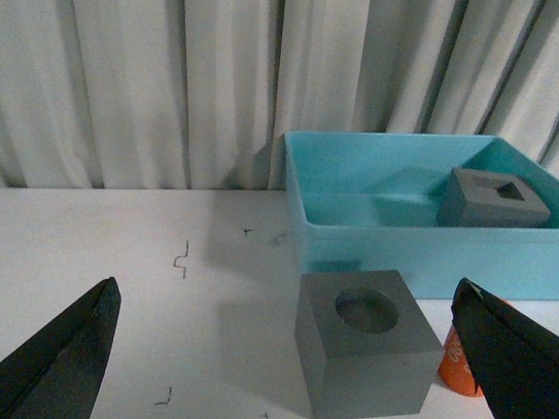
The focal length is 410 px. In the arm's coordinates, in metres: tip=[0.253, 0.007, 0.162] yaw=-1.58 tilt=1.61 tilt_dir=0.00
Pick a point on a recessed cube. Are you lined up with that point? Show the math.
Recessed cube: pixel (364, 356)
Where the gripper would land if lowered vertically: below the image
Offset right in the image ≈ 0.085 m
Offset up in the image ≈ 0.125 m
Image right, in the arm's axes = (cos(yaw), sin(yaw)) = (cos(-1.58), sin(-1.58)) = (-0.009, -1.000)
Image up, in the arm's axes = (-sin(yaw), cos(yaw)) = (1.000, -0.009)
Move = offset right × image right + offset up × image up = 0.085 × (-0.009, -1.000) + 0.125 × (1.000, -0.009) = (0.124, -0.086) m
New position = tip + move = (0.253, 0.007) + (0.124, -0.086) = (0.377, -0.079) m
Length of the move = √(0.124² + (-0.086)²) = 0.151 m
Lined up (within 0.02 m)? 0.151 ≥ 0.02, so no
